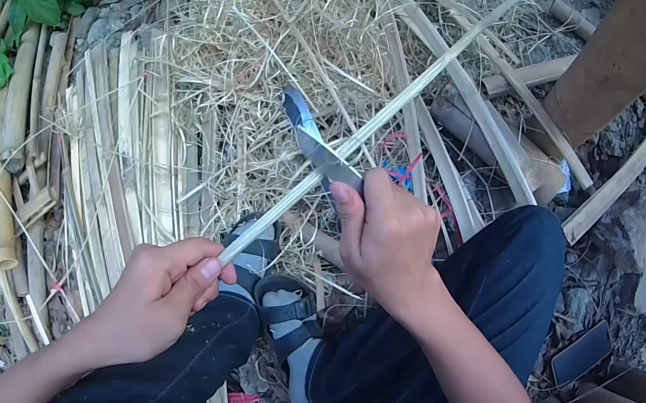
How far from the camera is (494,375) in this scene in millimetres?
278

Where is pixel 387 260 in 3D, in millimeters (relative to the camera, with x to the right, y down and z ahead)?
(51, 45, 265)

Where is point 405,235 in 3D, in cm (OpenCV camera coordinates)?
(6.4, 2.6, 26.1)

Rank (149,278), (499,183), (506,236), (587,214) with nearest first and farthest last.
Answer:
(149,278) → (506,236) → (587,214) → (499,183)

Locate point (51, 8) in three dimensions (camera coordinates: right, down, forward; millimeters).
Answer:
(-774, -584, 655)

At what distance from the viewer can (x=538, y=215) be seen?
15.18 inches

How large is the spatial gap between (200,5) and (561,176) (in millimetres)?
794

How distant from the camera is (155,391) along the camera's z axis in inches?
10.69

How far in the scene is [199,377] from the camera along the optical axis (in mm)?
348

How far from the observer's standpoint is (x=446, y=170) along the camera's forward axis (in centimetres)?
55.9

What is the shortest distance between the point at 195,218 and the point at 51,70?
72.4cm

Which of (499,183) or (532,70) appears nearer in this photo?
(532,70)

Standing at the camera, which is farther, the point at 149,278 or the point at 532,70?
the point at 532,70

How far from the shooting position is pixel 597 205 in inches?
18.05

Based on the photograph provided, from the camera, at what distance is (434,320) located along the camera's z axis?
0.946ft

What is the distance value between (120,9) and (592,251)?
1.402 meters

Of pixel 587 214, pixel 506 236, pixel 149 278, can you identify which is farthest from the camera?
pixel 587 214

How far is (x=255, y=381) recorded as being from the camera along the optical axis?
58.9 centimetres

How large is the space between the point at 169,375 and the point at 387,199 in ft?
0.933

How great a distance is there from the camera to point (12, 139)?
608 millimetres

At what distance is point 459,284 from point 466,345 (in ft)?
0.463

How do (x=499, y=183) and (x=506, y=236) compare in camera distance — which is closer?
(x=506, y=236)

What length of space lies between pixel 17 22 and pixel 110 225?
869 millimetres
